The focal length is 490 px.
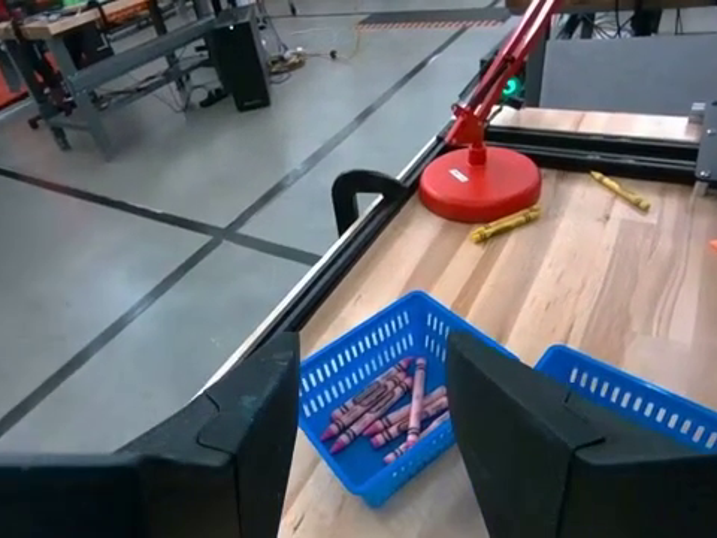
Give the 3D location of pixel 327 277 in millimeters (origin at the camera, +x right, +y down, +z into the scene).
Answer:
(-34, 9, 523)

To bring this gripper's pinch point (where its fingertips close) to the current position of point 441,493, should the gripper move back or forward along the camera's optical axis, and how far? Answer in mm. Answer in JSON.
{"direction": "forward", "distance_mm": 232}

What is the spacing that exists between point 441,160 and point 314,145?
7.748 feet

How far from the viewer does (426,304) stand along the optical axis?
1.363ft

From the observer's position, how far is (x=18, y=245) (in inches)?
97.55

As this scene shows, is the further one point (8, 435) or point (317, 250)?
point (317, 250)

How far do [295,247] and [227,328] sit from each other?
50.7 cm

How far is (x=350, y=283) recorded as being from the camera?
1.741ft

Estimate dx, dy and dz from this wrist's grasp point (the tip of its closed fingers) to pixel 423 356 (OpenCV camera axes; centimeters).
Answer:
(5.2, 5.7, 31.8)

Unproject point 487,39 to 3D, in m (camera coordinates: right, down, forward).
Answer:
(1.024, -1.828, 3.911)

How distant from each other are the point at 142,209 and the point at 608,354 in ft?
8.610

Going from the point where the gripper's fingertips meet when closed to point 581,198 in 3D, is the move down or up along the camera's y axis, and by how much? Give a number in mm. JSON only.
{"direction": "up", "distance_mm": 105}

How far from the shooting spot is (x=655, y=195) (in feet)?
1.883

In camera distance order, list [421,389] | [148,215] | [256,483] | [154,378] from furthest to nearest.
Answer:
[148,215], [154,378], [421,389], [256,483]

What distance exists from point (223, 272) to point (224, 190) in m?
0.756

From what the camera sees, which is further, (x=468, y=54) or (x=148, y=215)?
(x=468, y=54)

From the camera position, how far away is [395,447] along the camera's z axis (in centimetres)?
37.0

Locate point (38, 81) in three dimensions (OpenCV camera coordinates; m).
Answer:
(-2.315, -1.356, 3.348)

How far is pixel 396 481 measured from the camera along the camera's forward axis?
1.094 ft

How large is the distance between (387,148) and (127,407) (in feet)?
6.150

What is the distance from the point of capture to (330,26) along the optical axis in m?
4.970

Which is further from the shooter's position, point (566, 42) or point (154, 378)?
point (154, 378)

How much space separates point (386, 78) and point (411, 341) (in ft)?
11.489

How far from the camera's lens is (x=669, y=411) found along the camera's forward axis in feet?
1.046

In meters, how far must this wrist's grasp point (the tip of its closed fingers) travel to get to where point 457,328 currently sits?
0.293

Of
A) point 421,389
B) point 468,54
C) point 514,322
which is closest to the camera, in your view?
point 421,389

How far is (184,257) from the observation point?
7.122ft
